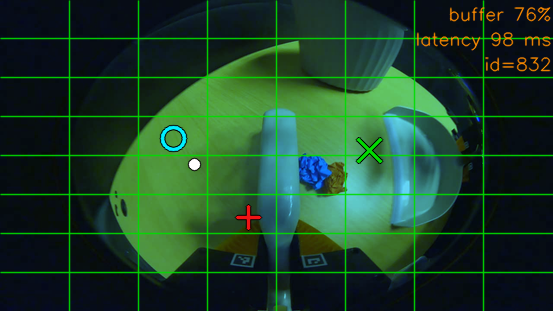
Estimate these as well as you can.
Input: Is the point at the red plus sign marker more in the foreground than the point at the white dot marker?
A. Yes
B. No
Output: A. Yes
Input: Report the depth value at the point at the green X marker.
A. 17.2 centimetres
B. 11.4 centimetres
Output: A. 17.2 centimetres
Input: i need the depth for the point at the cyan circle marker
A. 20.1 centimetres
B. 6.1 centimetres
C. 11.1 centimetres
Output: A. 20.1 centimetres
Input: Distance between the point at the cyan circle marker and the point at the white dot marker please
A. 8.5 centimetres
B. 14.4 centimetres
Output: A. 8.5 centimetres
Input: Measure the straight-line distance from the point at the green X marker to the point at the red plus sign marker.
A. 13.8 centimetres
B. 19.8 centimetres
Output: B. 19.8 centimetres
